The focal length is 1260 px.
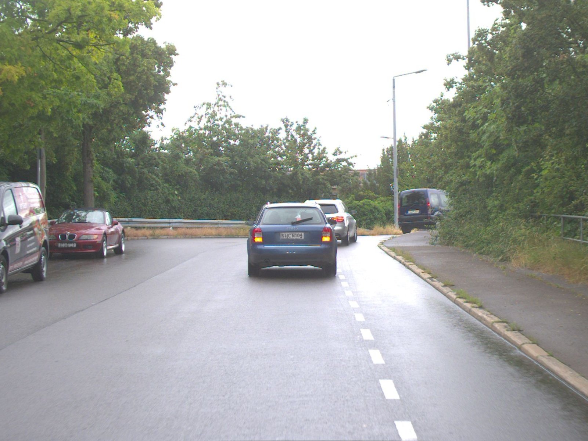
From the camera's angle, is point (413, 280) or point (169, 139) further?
point (169, 139)

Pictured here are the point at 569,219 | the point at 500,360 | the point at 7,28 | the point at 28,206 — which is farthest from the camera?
the point at 7,28

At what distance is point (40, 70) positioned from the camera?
98.8 ft

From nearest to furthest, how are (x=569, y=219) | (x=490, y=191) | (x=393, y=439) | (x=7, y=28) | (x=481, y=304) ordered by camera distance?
(x=393, y=439) → (x=481, y=304) → (x=569, y=219) → (x=7, y=28) → (x=490, y=191)

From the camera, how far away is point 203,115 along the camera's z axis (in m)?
61.0

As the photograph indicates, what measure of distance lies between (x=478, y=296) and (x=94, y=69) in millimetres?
18823

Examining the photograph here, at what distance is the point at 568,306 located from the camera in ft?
55.0

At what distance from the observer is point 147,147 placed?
5490 cm

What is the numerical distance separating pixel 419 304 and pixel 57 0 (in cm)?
1533

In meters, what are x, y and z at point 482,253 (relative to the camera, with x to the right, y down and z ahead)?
(4.77, 0.82, 31.72)

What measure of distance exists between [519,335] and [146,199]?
40889 mm

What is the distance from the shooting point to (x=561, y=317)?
15.5 metres

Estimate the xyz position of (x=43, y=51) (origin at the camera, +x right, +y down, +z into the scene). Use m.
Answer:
(-6.54, -4.39, 33.00)

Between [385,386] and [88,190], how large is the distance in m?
41.8

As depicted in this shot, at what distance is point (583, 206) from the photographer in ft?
83.9

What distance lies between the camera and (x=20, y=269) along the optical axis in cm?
2155

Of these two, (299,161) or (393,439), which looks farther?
(299,161)

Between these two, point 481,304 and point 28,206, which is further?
point 28,206

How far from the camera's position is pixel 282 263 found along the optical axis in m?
23.4

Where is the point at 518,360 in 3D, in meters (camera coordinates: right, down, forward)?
(2.19, 1.36, 12.24)

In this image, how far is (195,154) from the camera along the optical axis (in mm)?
56558

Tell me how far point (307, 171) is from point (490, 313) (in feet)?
152

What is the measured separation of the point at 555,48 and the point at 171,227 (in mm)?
35791
